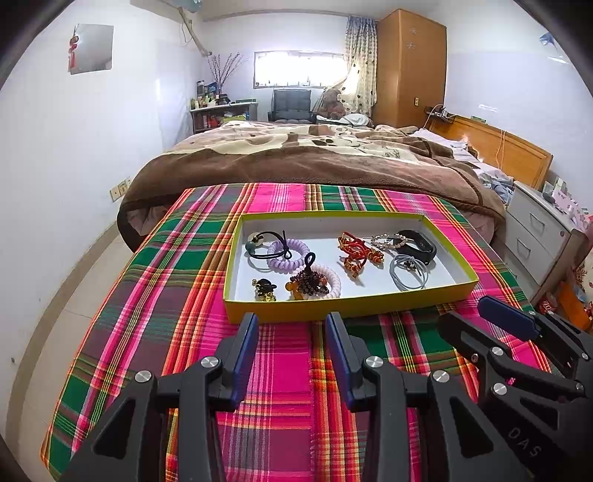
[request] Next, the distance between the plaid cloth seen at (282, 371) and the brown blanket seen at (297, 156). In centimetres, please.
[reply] 81.0 cm
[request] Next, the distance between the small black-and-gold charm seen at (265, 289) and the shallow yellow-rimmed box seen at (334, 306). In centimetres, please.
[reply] 6.8 cm
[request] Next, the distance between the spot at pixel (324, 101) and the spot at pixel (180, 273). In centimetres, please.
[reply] 279.0 cm
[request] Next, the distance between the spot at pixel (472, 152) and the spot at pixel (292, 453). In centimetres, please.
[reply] 201.3 cm
